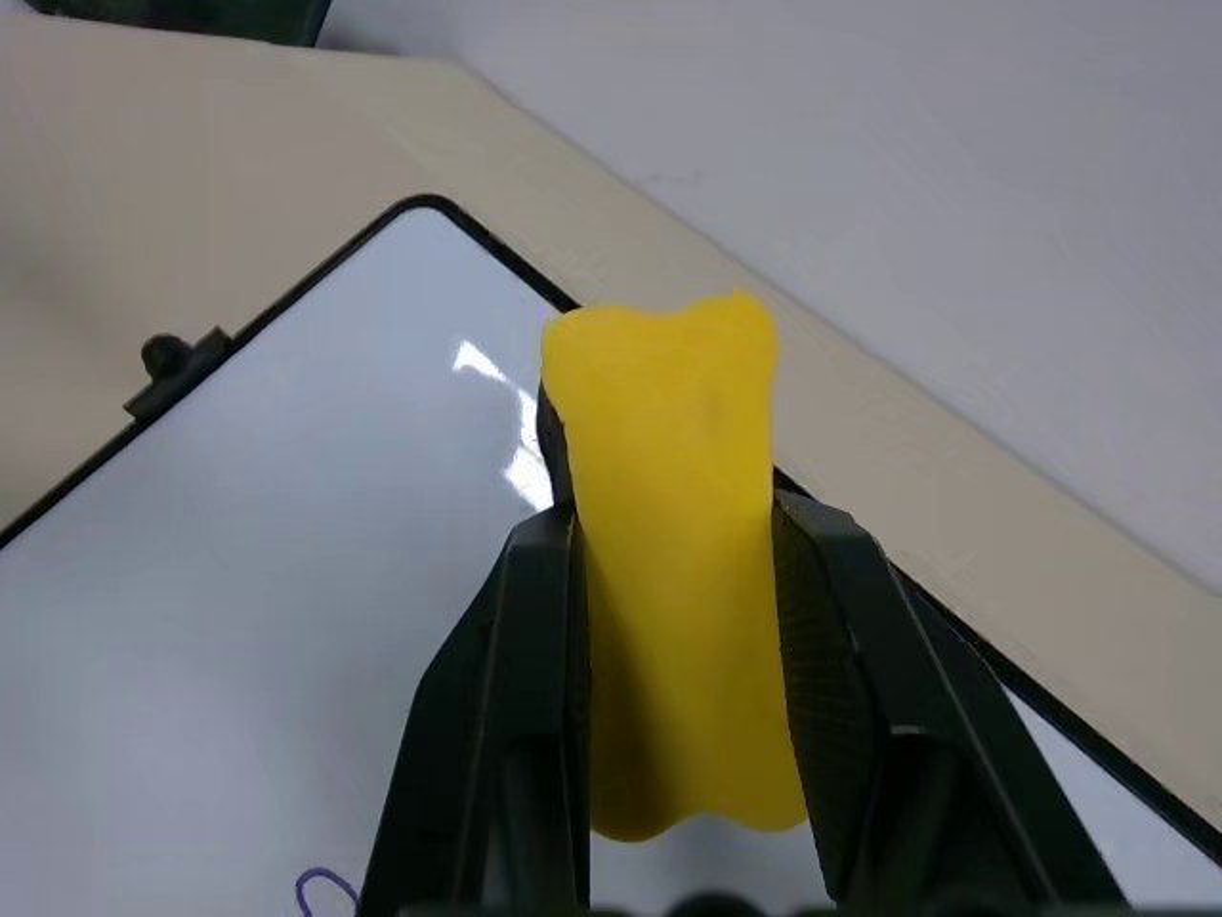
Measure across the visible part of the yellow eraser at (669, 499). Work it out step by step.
Actual size ≈ 6.3 cm
Edge pixels: (655, 314), (694, 817)
Size in the image = √((694 − 655)² + (817 − 314)²) = 505 px
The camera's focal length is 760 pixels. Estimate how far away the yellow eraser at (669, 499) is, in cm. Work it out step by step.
Distance = focal length × actual size / size in the image = 760 × 6.3 / 505 = 9.5 cm
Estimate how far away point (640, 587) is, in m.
0.09
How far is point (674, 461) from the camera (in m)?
0.10
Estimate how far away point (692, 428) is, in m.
0.10
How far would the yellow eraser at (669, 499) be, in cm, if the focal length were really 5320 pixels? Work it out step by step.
Distance = focal length × actual size / size in the image = 5320 × 6.3 / 505 = 66.4 cm
